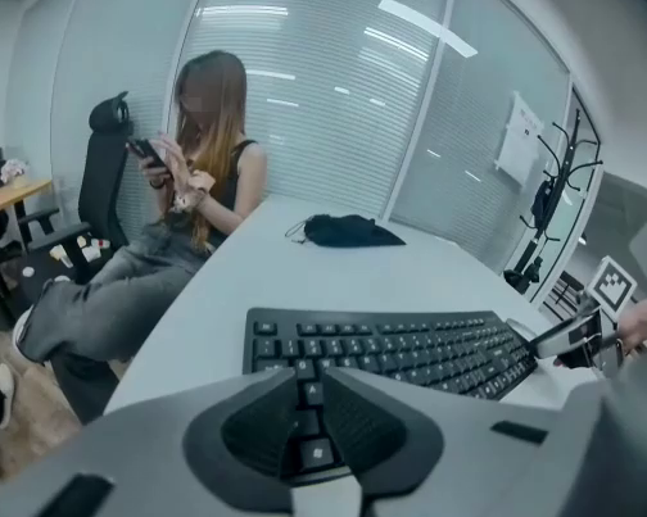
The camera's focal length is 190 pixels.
Range to pixel column 292, row 289? Tell me briefly.
Its depth is about 23.4 cm.
Please compute the straight-line distance between the keyboard at column 398, row 347 and pixel column 166, row 232. Tell me briefly.
Roughly 62.2 cm in a straight line.
Estimate the camera's range to pixel column 236, row 211. Tell me briefly.
Somewhere near 57.7 cm.
Let me know whether the keyboard at column 398, row 347 is farther from the camera than 39 cm. Yes or no?
No.
Camera distance of pixel column 466, row 164? Tell me briefly.
Roughly 82.6 cm.
Estimate the camera's range to pixel column 166, row 232. Tell me briefly.
Looks like 46.1 cm.
